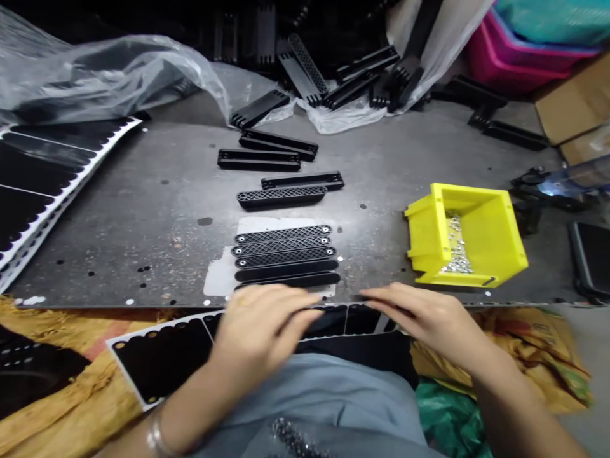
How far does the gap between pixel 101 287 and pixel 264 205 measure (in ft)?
0.851

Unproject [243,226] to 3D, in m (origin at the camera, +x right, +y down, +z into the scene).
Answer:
(-0.095, -0.005, 0.306)

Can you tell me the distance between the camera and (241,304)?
0.611ft

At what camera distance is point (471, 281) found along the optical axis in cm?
28.9

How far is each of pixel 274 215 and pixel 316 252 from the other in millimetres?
107

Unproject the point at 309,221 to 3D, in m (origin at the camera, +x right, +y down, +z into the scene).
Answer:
(0.007, -0.015, 0.323)

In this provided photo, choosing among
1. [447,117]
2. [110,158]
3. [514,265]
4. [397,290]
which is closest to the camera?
[397,290]

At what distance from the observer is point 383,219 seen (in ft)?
1.127

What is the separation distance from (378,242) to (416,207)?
0.309ft

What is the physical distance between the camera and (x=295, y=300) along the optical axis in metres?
0.187

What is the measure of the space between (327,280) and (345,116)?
0.402m

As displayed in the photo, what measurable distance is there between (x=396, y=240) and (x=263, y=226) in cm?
21.8

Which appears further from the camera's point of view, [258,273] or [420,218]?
[420,218]

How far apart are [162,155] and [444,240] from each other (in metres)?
0.451

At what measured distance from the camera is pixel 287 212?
1.063ft

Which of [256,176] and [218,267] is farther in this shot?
[256,176]

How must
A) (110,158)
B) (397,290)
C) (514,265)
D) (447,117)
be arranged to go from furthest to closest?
(447,117) > (110,158) > (514,265) > (397,290)

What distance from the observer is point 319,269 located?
268 mm

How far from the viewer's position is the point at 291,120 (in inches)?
15.35

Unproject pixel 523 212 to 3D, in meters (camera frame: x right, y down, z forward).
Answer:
(0.401, -0.038, 0.380)

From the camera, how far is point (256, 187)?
335 mm

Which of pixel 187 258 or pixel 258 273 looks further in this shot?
pixel 187 258

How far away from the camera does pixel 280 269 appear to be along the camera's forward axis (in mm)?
260
